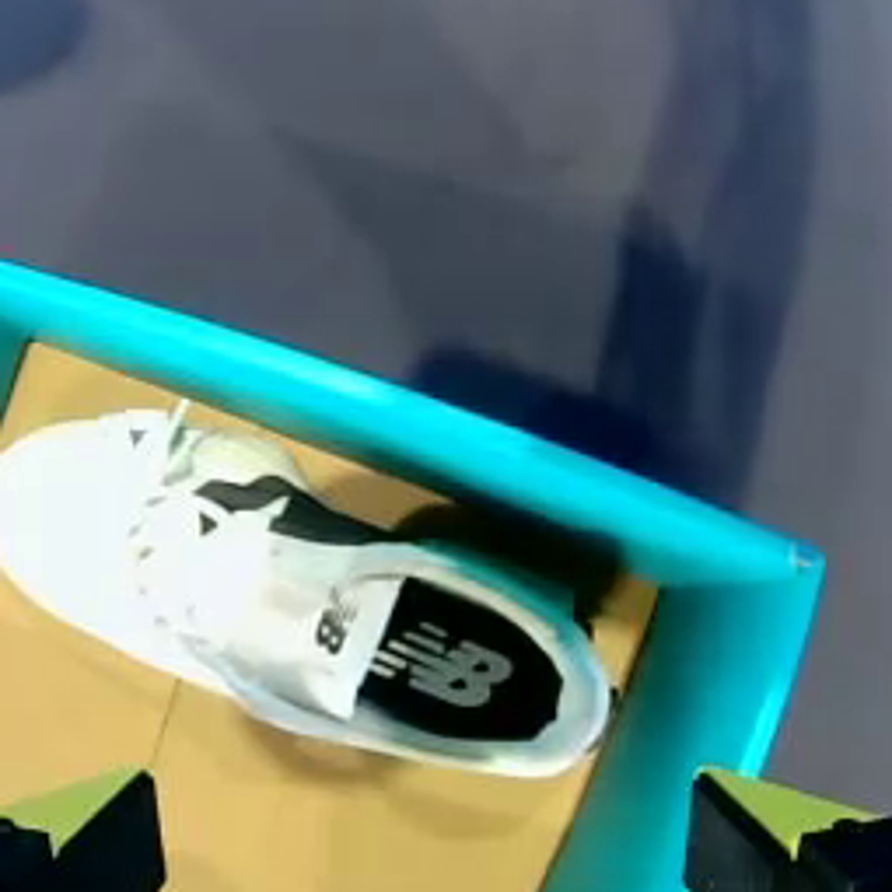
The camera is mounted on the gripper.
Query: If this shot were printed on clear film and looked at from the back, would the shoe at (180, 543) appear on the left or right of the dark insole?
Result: right
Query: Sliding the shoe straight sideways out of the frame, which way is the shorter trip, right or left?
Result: left
